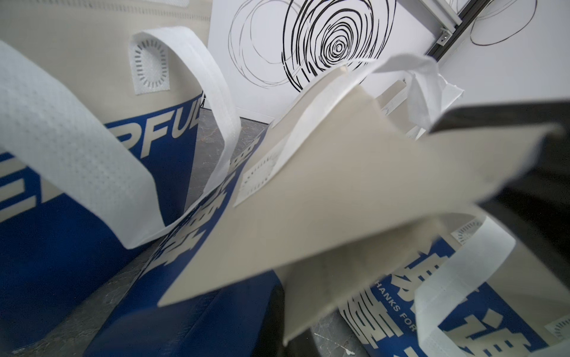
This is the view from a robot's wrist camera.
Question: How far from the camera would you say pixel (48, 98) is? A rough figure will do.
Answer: Around 7 cm.

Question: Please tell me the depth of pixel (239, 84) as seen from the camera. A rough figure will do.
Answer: Around 53 cm.

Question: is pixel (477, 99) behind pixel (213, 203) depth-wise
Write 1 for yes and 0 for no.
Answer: 1

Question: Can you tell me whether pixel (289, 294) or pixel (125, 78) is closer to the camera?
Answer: Pixel (289, 294).

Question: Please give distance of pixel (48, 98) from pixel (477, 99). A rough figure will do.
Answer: Around 79 cm.

